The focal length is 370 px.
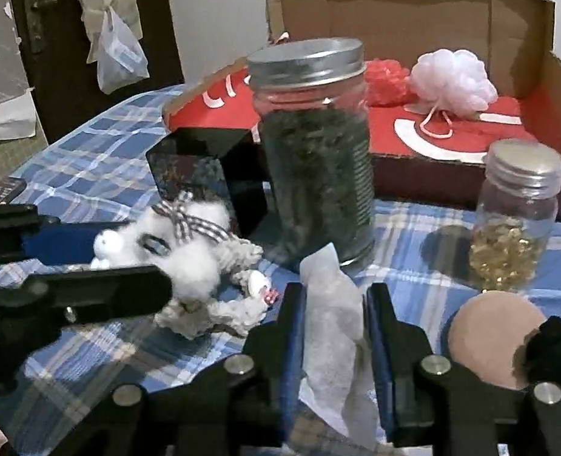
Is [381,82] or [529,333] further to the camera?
[381,82]

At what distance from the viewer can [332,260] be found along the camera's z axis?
0.433ft

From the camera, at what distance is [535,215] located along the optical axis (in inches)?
5.70

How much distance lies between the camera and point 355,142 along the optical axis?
16.9 cm

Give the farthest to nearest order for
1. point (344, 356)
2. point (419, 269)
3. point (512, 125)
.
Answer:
point (512, 125), point (419, 269), point (344, 356)

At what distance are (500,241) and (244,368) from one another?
0.478 feet

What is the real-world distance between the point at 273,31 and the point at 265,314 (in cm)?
39.5

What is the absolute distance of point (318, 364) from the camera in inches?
4.34

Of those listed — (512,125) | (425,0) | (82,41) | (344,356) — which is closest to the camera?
(344,356)

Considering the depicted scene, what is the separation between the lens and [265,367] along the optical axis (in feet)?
0.27

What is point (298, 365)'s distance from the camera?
0.10 metres

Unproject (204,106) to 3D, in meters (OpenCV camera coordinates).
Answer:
(-0.081, -0.123, 0.367)

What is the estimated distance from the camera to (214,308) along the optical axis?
18.7 cm

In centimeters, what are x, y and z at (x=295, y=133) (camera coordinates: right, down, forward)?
(0.6, -4.2, 16.4)

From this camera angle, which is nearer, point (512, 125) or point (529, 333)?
point (529, 333)

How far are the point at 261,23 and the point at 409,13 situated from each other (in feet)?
3.87

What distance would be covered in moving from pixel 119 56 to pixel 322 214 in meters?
1.33

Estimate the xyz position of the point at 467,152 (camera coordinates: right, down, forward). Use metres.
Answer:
(0.163, -0.066, 0.292)

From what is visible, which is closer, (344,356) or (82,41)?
(344,356)

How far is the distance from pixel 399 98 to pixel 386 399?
37.2 centimetres

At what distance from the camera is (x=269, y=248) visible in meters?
0.25

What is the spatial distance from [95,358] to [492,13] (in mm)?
500

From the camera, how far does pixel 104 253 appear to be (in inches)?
5.65
